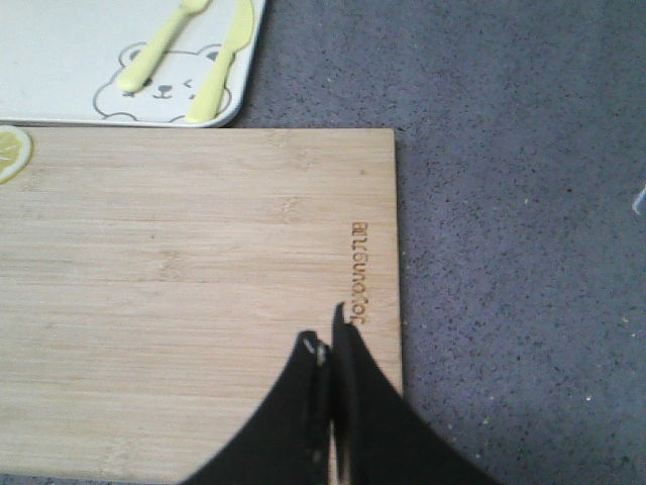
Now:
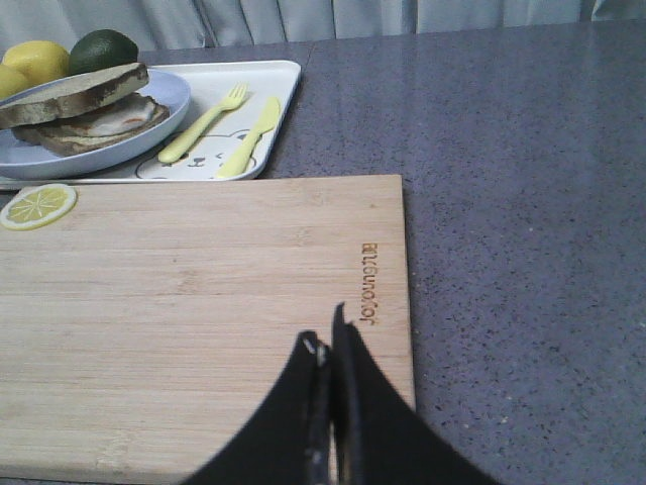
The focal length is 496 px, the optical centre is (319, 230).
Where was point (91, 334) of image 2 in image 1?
[75, 328]
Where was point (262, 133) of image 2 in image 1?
[236, 52]
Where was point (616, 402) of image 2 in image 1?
[589, 404]
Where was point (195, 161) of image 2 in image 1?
[160, 90]
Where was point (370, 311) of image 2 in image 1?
[361, 308]
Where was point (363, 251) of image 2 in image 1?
[353, 232]
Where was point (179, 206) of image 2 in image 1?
[151, 162]
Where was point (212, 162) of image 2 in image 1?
[181, 92]
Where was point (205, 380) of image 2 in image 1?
[198, 384]
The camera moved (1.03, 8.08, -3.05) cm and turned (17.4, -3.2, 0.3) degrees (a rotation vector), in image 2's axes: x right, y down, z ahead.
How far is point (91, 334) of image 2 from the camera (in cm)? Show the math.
Match in image 1: (75, 328)
Lens distortion: small
With the camera's turn undone = (75, 328) rotated by (-17.4, 3.2, -0.3) degrees = (84, 496)
Parallax in y = 496 - 334 = 162 px
Pixels from centre = 496 - 230 = 266 px
Depth = (focal length * move down - pixels from centre * move ahead) / parallax = (496 * 8.08 - 266 * (-3.05)) / 162 = (4007.68 - (-811.3)) / 162 = 4818.98 / 162 = 29.7 cm
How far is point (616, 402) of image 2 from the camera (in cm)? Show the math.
Match in image 1: (589, 404)
Lens distortion: small
With the camera's turn undone = (589, 404) rotated by (-17.4, 3.2, -0.3) degrees = (682, 609)
Parallax in y = 609 - 402 = 207 px
Pixels from centre = 609 - 230 = 379 px
Depth = (focal length * move down - pixels from centre * move ahead) / parallax = (496 * 8.08 - 379 * (-3.05)) / 207 = (4007.68 - (-1155.95)) / 207 = 5163.63 / 207 = 24.9 cm
